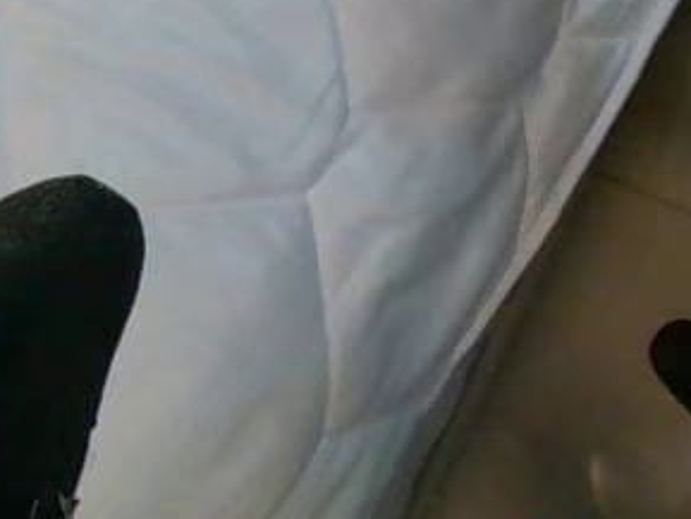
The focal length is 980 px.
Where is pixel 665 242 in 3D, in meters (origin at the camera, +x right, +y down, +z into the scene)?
(0.290, -0.015, 0.887)

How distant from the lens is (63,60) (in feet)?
1.054

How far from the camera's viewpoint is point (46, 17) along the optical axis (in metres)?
0.325

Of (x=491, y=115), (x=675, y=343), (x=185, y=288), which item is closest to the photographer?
(x=185, y=288)

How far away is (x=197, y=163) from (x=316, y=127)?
0.042 m

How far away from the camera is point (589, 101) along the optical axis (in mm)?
409

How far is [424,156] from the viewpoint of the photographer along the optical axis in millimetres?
344

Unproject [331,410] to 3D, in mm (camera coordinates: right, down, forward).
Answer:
(-5, 50, 331)

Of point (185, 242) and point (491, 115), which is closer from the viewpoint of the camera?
point (185, 242)

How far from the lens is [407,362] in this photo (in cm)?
35.8

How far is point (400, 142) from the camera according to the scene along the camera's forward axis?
33.9 centimetres

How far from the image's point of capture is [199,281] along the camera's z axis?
0.311 m

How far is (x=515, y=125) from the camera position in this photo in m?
0.375

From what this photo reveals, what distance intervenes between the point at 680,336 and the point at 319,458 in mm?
605

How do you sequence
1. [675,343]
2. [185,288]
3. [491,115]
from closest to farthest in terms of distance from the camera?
[185,288]
[491,115]
[675,343]

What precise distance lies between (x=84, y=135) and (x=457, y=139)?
0.130 m

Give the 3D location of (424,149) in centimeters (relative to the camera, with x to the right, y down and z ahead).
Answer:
(2.8, -3.9, 34.4)

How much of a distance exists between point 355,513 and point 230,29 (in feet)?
0.565

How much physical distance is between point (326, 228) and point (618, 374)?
1.982 feet

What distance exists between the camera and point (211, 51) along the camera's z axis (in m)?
0.324

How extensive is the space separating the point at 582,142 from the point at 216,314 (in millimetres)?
185

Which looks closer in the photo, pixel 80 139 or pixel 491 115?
pixel 80 139

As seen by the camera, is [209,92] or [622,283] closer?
[209,92]
